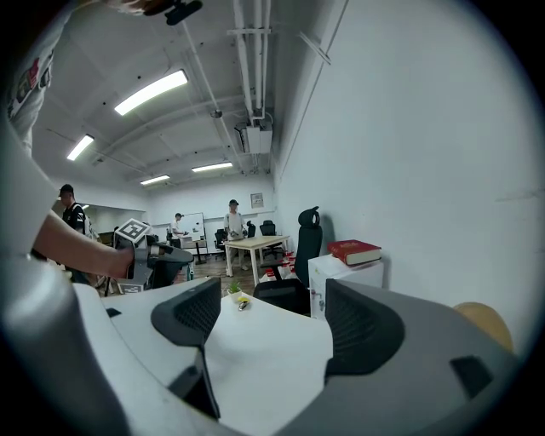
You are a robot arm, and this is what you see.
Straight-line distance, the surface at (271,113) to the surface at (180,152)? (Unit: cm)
The straight-line distance between the surface at (271,113) and the surface at (180,152) is 297 centimeters.
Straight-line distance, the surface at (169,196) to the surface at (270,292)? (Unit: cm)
The straight-line distance between the surface at (169,196) and the surface at (270,292) is 599 centimeters.
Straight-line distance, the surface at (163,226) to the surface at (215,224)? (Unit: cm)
The straight-line distance between the surface at (163,226) and the surface at (215,224) is 240 centimeters.
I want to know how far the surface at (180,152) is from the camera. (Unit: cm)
The camera's distance to the surface at (180,152) comes out to 330 centimeters.
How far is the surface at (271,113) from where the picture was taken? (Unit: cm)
The surface at (271,113) appears at a camera distance of 238 centimeters.
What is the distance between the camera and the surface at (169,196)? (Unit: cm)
The distance between the lens and the surface at (169,196) is 469 centimeters.
